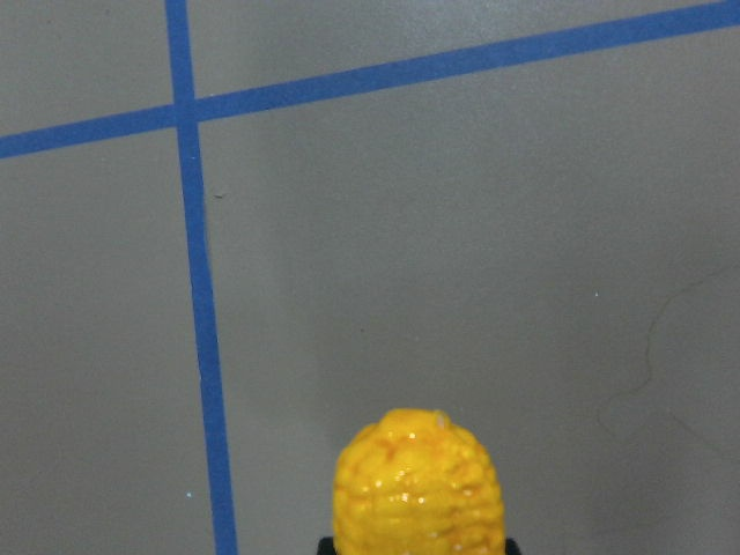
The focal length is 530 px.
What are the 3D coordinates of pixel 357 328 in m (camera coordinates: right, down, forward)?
(-0.005, 0.022, 0.224)

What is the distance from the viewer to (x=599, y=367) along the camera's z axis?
0.683 ft

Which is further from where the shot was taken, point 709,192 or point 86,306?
point 86,306

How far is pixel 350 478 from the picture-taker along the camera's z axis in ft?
0.455

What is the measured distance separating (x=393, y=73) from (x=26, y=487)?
0.254 m

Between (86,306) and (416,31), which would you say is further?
(86,306)

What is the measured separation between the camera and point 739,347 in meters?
0.200

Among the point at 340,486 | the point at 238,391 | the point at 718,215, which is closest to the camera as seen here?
the point at 340,486

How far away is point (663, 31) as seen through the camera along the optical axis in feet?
0.676

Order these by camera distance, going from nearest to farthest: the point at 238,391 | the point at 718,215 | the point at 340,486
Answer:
the point at 340,486
the point at 718,215
the point at 238,391

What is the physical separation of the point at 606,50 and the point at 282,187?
142mm

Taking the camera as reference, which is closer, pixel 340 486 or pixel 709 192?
pixel 340 486

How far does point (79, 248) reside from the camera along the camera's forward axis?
247mm

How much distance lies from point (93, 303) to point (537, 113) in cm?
21.2

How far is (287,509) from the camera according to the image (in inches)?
8.99

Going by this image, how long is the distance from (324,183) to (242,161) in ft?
0.126

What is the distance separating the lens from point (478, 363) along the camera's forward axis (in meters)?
0.216

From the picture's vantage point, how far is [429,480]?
0.432 ft

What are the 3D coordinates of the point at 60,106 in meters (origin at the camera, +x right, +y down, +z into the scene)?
(-0.145, -0.079, 0.249)

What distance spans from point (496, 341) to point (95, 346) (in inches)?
7.07

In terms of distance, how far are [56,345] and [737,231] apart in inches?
11.54

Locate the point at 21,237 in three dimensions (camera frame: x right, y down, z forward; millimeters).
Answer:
(-165, -18, 252)

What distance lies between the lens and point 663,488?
0.668ft
